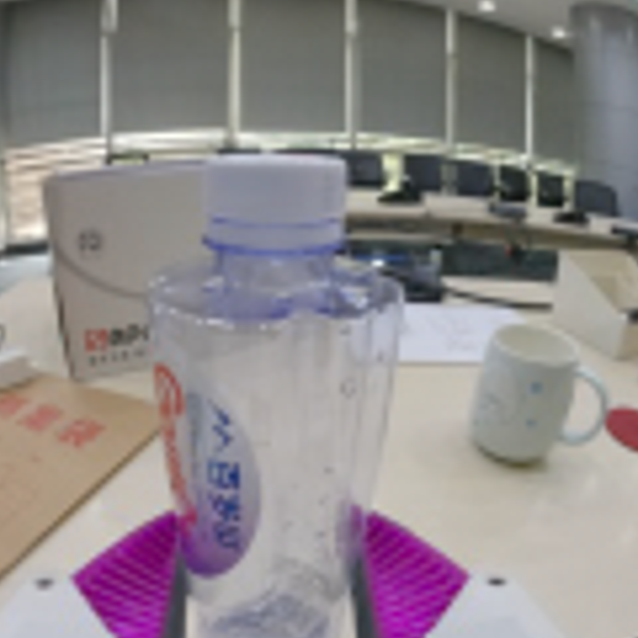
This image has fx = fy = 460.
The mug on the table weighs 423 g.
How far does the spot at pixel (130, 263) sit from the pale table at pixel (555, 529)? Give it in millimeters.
460mm.

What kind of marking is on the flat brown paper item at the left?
Red printed characters

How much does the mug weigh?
423 g

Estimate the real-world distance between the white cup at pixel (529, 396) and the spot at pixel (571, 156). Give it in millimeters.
7411mm.

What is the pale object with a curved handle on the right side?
A mug

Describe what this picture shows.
A gripper with magenta fingers is at a clear plastic bottle with a white cap, on a pale table with a mug, a white box and a brown paper item in a meeting room.

